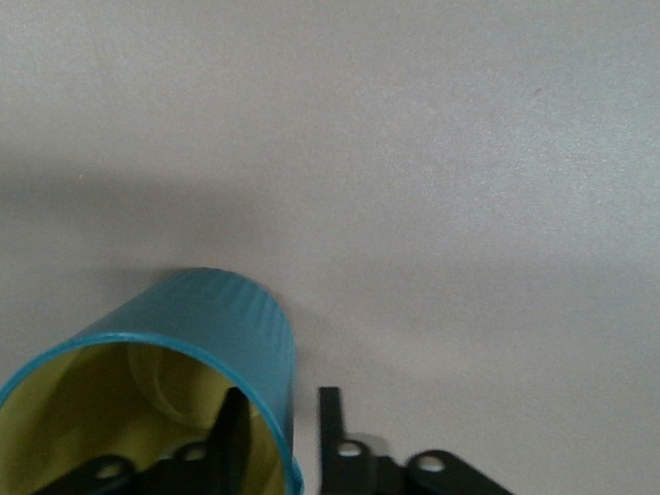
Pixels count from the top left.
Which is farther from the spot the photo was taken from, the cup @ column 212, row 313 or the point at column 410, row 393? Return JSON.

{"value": "point at column 410, row 393"}

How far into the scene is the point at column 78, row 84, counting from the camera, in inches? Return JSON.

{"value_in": 7.5}

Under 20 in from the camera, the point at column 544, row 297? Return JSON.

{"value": true}

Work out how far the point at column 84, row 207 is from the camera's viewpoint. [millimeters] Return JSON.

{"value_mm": 197}

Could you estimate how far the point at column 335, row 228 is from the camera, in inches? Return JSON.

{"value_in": 8.1}

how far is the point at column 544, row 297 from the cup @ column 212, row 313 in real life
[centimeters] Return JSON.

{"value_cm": 14.8}

